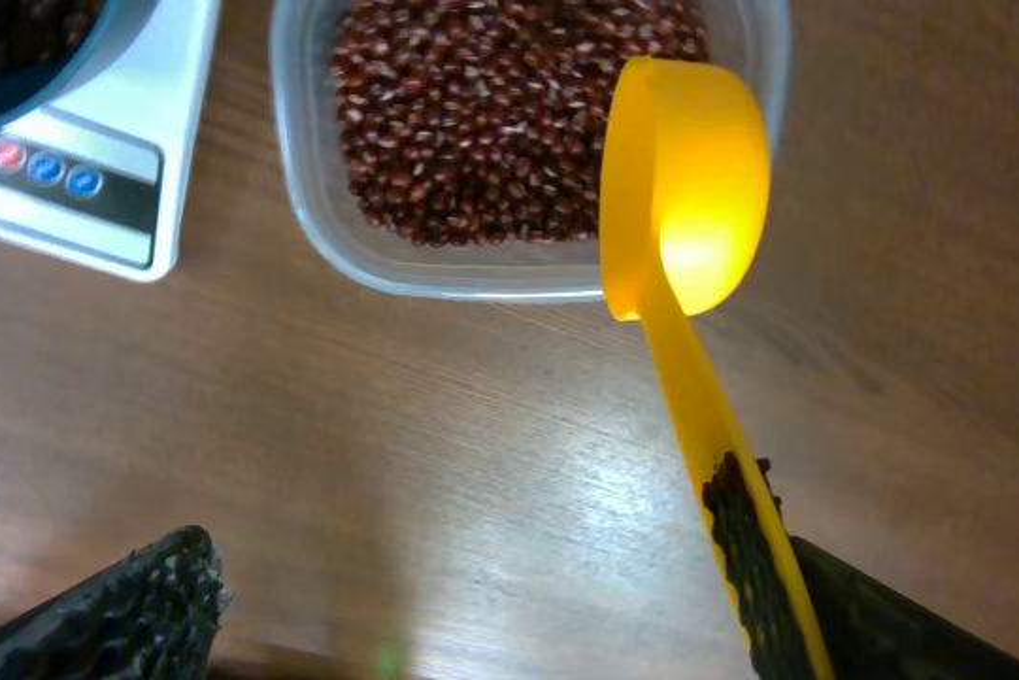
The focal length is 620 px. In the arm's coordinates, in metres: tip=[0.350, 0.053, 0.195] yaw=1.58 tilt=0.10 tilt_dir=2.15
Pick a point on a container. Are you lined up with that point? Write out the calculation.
Container: pixel (512, 272)
Spot straight below the gripper: (466, 302)
Error right in the image ~ 0.016 m
Error up in the image ~ 0.010 m
Image right, in the arm's axes = (cos(yaw), sin(yaw)) = (cos(1.58), sin(1.58)) = (-0.009, 1.000)
Image up, in the arm's axes = (-sin(yaw), cos(yaw)) = (-1.000, -0.009)
Move = error right * image right + error up * image up = 0.016 * (-0.009, 1.000) + 0.010 * (-1.000, -0.009) = (-0.010, 0.016) m
Goal = tip + move = (0.350, 0.053) + (-0.010, 0.016) = (0.340, 0.069) m
Distance to move = sqrt((-0.010)**2 + 0.016**2) = 0.019 m
Lined up (within 0.02 m)? 0.019 < 0.02, so yes
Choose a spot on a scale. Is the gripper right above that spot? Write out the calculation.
Scale: pixel (63, 186)
Spot straight below the gripper: (466, 302)
Error right in the image ~ -0.159 m
Error up in the image ~ 0.034 m
Image right, in the arm's axes = (cos(yaw), sin(yaw)) = (cos(1.58), sin(1.58)) = (-0.009, 1.000)
Image up, in the arm's axes = (-sin(yaw), cos(yaw)) = (-1.000, -0.009)
Move = error right * image right + error up * image up = -0.159 * (-0.009, 1.000) + 0.034 * (-1.000, -0.009) = (-0.033, -0.159) m
Goal = tip + move = (0.350, 0.053) + (-0.033, -0.159) = (0.317, -0.106) m
Distance to move = sqrt((-0.033)**2 + (-0.159)**2) = 0.162 m
Lined up (within 0.02 m)? 0.162 >= 0.02, so no
